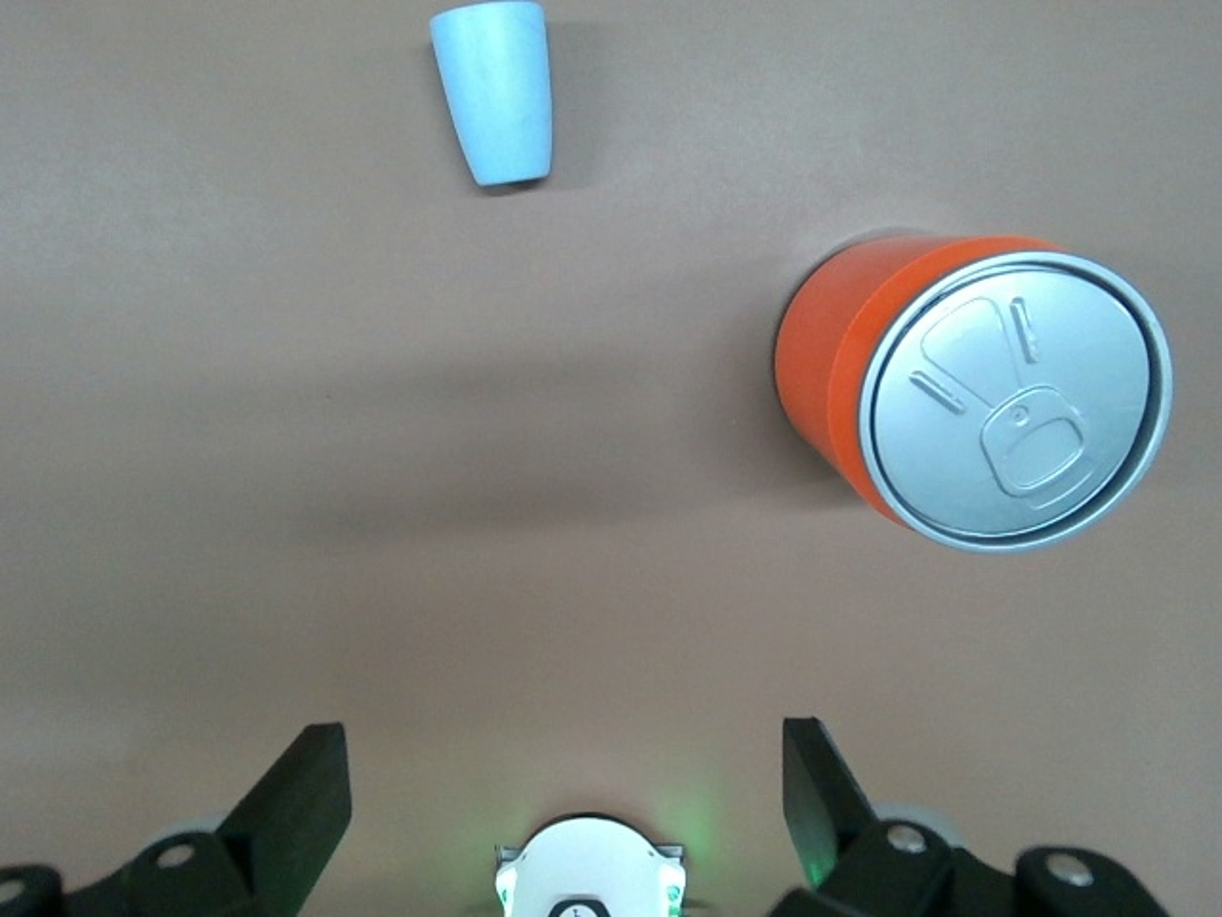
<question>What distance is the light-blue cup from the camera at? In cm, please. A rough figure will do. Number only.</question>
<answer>47</answer>
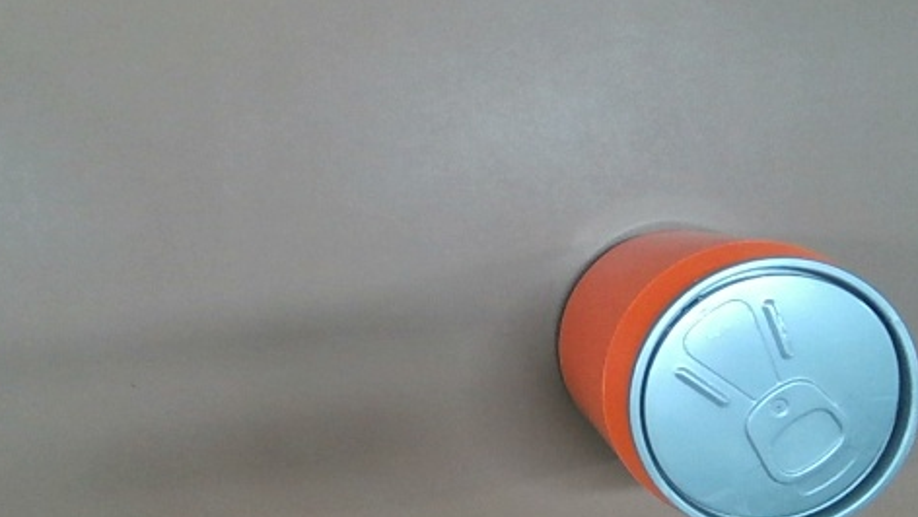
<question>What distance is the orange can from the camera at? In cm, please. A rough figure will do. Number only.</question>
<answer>43</answer>
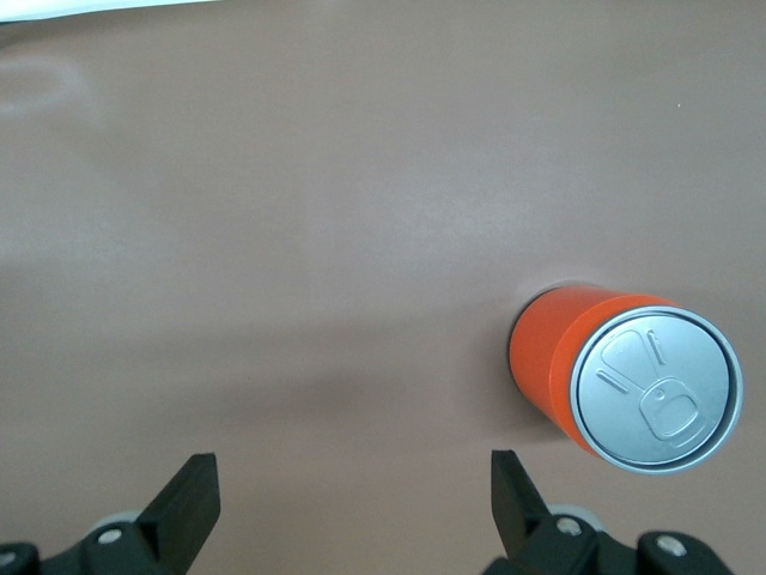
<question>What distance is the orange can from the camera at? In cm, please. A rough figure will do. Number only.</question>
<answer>44</answer>
